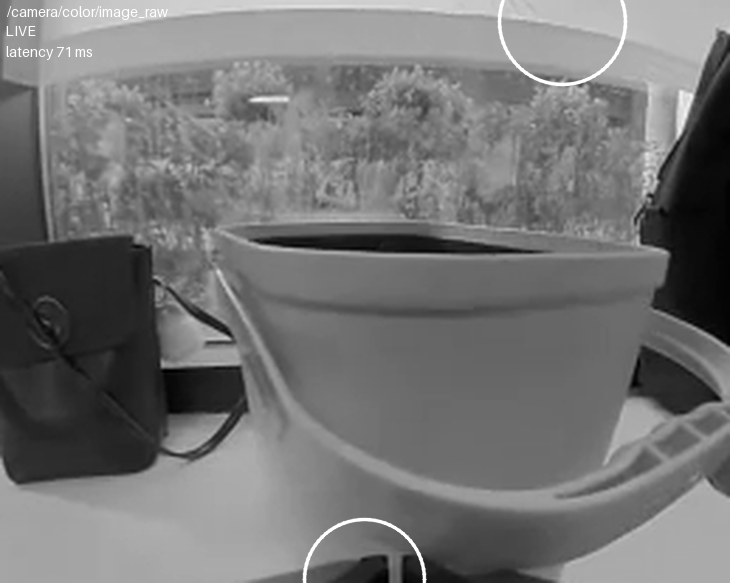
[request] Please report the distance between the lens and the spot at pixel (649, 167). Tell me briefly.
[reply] The depth of the spot at pixel (649, 167) is 49.7 centimetres.
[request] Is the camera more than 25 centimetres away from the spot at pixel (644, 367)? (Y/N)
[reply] Y
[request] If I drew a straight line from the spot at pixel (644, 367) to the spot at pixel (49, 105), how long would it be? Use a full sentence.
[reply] distance from the spot at pixel (644, 367) to the spot at pixel (49, 105) is roughly 72.4 centimetres
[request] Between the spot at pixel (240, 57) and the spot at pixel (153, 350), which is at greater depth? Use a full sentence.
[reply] Between the spot at pixel (153, 350) and the spot at pixel (240, 57), the one that lies farther from the camera is the spot at pixel (240, 57).
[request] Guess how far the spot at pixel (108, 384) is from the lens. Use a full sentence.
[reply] Relative to the camera, the spot at pixel (108, 384) sits at a depth of 30.4 centimetres.
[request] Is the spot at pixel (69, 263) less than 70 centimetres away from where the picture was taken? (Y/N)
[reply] Y
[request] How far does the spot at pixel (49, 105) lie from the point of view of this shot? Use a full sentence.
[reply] In this image, the depth of the spot at pixel (49, 105) is roughly 40.4 centimetres.
